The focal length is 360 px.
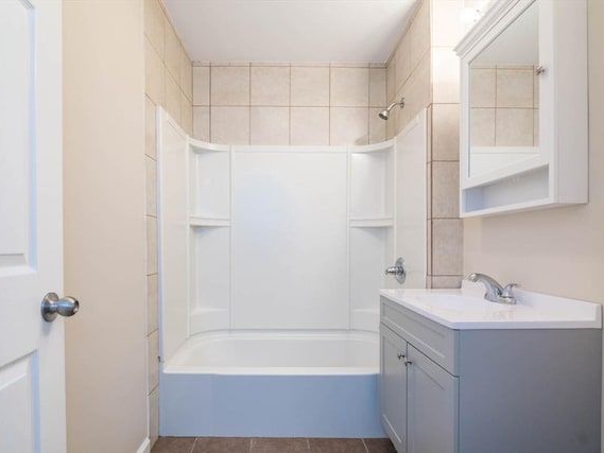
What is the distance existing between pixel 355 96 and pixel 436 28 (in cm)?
97

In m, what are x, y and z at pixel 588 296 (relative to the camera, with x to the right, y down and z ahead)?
(0.89, 0.22, 1.13)

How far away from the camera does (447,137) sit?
1895 mm

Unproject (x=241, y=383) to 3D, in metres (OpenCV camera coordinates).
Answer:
(-0.33, 0.86, 1.96)

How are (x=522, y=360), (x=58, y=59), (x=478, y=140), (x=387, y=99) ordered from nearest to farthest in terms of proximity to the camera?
(x=58, y=59), (x=522, y=360), (x=478, y=140), (x=387, y=99)

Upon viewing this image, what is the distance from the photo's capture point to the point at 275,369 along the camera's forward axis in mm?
1999

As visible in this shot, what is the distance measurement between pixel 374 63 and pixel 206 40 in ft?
4.14

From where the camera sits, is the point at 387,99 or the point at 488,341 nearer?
the point at 488,341

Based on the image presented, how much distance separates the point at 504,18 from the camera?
1422mm

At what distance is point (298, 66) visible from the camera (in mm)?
2777

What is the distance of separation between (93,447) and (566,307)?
172cm

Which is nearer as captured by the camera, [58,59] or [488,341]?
[58,59]

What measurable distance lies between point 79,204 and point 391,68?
231 cm

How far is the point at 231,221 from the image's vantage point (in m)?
2.76

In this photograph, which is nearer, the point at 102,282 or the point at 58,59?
the point at 58,59

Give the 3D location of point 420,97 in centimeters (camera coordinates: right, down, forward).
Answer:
(67, -73, 204)

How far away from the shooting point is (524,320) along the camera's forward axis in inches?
43.6

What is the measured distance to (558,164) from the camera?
45.4 inches

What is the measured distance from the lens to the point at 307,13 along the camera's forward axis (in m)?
2.16

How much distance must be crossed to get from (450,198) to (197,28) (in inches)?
74.0

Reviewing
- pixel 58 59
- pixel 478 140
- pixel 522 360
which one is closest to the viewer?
pixel 58 59

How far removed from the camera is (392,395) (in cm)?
171

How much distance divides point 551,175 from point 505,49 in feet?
1.99
